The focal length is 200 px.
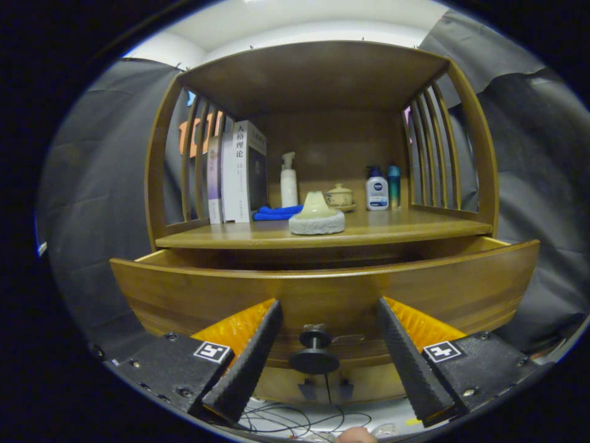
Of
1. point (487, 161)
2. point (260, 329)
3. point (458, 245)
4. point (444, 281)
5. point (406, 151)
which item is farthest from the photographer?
point (406, 151)

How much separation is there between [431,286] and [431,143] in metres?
0.395

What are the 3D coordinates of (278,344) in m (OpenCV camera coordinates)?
(-0.022, 0.130, 0.150)

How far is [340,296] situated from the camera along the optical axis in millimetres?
138

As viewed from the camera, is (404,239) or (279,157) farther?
(279,157)

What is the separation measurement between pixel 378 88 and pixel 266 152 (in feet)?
1.252

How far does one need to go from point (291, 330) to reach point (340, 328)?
0.042m

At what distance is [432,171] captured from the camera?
352mm

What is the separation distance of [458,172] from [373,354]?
1.180 feet

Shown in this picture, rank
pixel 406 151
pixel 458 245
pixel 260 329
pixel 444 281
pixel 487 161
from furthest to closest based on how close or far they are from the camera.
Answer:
1. pixel 406 151
2. pixel 458 245
3. pixel 487 161
4. pixel 444 281
5. pixel 260 329

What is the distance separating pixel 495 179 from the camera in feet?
0.524

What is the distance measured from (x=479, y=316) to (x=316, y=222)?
0.236 m

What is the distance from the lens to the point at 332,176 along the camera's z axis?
54.7 cm

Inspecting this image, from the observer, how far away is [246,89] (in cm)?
37.0

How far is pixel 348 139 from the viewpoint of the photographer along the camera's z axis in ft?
1.709

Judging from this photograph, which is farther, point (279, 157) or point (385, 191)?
point (279, 157)

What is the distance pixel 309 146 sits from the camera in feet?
1.785

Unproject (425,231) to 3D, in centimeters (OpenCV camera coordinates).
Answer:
(15.6, 1.3, 20.1)

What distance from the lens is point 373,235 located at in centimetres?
20.9

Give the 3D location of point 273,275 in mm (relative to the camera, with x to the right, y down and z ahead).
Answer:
(-18, 47, 147)

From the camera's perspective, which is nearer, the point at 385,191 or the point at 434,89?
the point at 434,89

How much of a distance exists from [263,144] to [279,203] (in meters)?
0.204

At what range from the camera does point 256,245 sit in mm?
232
